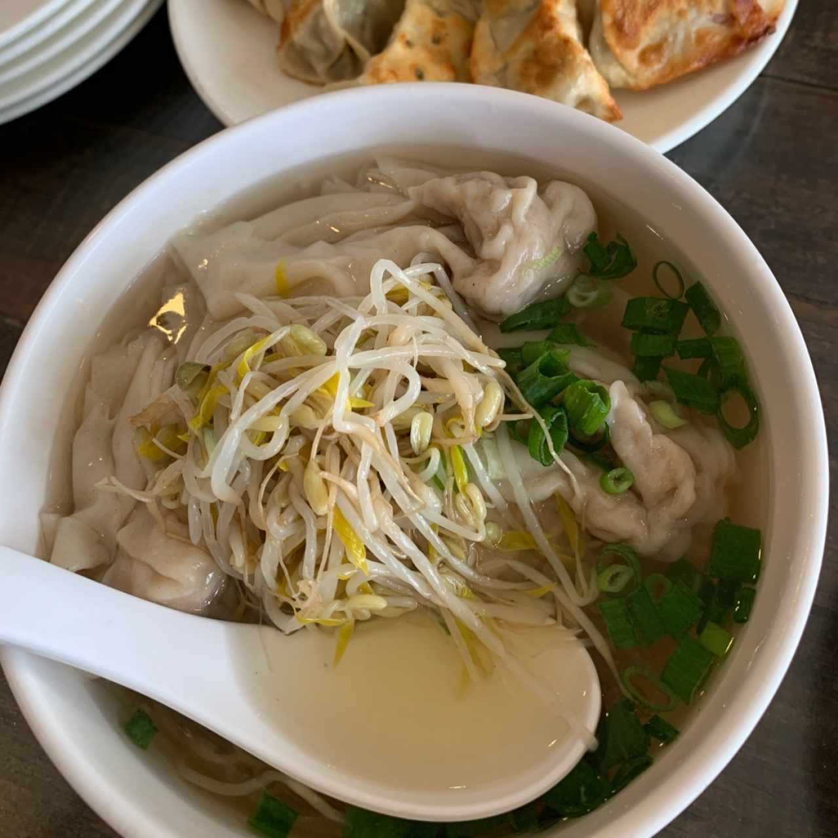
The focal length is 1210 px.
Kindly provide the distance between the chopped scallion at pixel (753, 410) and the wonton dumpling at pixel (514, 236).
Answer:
Looks like 2.6 inches.
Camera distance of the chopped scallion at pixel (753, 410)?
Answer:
10.3 inches from the camera.
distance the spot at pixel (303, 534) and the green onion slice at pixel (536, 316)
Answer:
I'd say 2.9 inches.
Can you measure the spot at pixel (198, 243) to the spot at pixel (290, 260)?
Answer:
About 1.0 inches.
